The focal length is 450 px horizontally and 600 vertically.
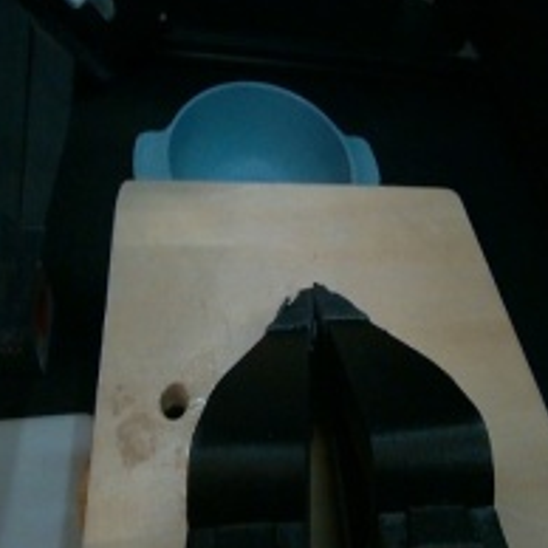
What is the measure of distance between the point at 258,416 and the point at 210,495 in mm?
13

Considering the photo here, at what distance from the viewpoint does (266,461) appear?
73mm

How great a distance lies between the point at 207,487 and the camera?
0.240ft

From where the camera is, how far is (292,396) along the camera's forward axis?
0.277 feet

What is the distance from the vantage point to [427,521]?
0.235 feet

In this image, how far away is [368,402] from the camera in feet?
0.269

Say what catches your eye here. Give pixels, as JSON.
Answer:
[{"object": "blue bowl", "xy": [252, 137]}]

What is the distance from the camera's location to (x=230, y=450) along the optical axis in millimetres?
74

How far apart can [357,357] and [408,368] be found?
0.037 ft

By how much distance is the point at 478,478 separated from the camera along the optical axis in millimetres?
71

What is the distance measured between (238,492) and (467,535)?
0.121 ft

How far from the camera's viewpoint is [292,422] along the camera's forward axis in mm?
78

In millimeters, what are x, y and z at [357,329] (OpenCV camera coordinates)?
(20, 10, 107)

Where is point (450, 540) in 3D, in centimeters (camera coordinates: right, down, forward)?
(2.8, 3.2, 6.9)

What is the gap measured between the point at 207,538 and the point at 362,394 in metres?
0.033
